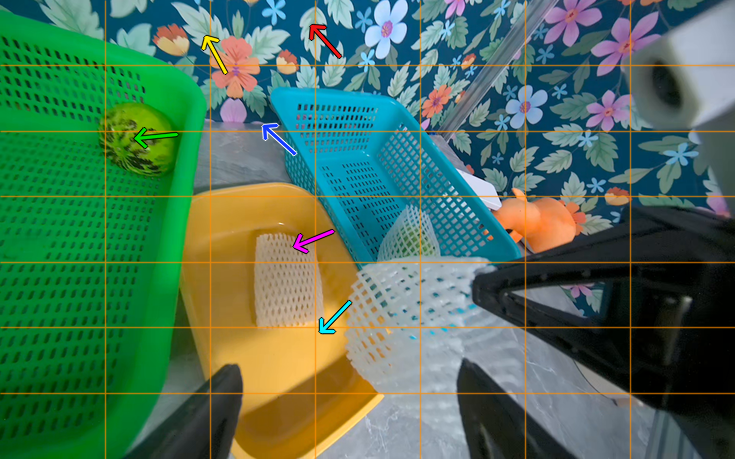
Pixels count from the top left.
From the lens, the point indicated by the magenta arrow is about 31.3 cm away.
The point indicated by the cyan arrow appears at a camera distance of 30.1 cm.
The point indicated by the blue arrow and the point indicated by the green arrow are 23.8 cm apart.
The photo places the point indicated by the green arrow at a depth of 26.8 cm.
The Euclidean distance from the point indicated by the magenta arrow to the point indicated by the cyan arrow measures 9.9 cm.
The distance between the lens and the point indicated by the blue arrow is 48.0 cm.
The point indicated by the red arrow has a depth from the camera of 39.9 cm.
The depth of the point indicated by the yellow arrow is 34.8 cm.
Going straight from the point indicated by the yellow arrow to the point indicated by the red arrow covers 15.4 cm.
